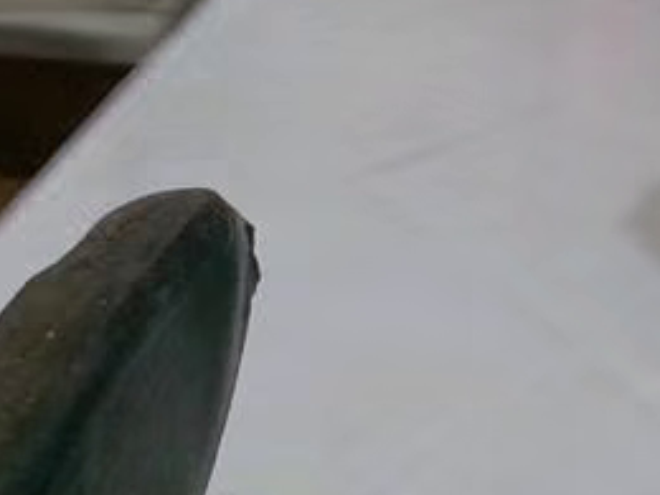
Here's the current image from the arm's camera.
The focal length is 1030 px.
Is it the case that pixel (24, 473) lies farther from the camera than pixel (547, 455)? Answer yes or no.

No.

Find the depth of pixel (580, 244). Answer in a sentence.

That's 302 millimeters.

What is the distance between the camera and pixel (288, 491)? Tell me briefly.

Close to 214 millimeters.

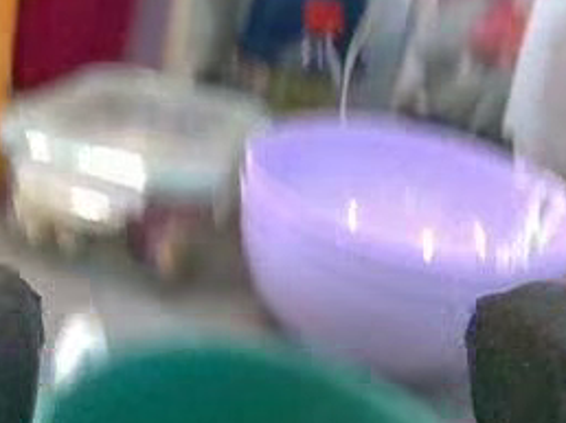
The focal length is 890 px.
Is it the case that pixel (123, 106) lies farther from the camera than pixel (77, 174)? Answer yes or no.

Yes.

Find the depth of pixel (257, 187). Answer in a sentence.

That's 353 millimeters.

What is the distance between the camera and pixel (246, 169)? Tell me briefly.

Close to 367 millimeters.

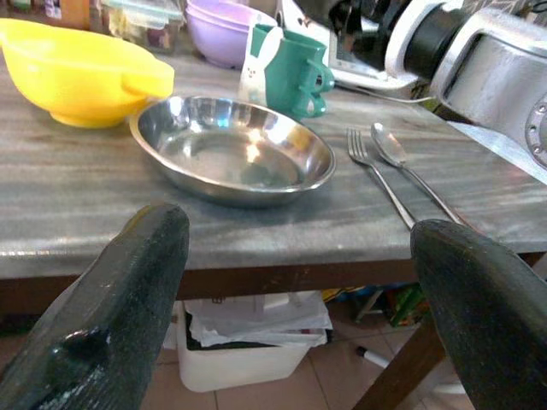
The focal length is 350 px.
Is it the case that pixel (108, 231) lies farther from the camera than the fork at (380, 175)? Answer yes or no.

No.

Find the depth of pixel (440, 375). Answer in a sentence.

That's 590 millimeters.

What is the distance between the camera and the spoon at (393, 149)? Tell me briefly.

Close to 392 millimeters.

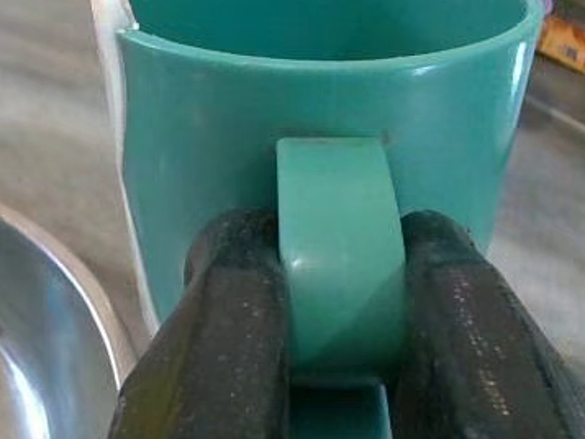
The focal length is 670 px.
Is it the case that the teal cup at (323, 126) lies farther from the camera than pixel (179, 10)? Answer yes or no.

No.

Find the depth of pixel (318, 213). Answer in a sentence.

That's 80 millimeters.

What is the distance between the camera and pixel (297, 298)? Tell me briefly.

Close to 75 millimeters.

